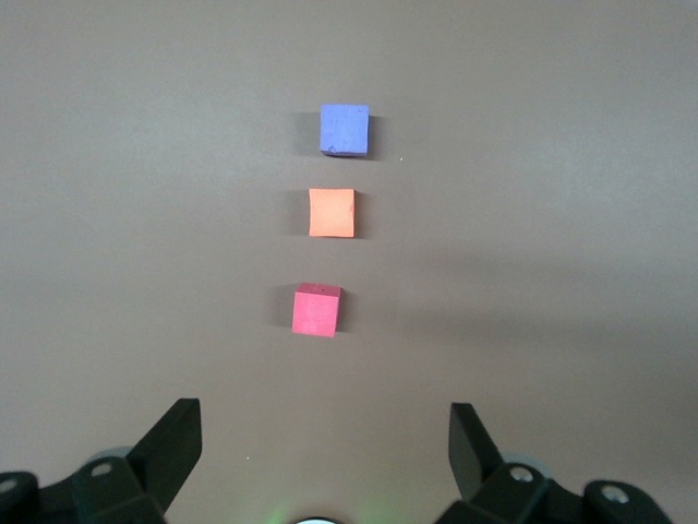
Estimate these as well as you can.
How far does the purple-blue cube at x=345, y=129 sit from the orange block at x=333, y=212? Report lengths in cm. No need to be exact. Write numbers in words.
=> Eleven centimetres
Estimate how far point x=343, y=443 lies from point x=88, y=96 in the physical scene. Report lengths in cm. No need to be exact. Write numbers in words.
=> Sixty-four centimetres
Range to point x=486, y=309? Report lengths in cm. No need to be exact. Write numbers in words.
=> Sixty-four centimetres
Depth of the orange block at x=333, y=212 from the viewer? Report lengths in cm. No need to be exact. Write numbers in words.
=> Fifty-six centimetres
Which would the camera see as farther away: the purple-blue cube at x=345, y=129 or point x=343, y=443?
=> Point x=343, y=443
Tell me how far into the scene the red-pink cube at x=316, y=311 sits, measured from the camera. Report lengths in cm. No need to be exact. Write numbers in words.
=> Fifty-nine centimetres
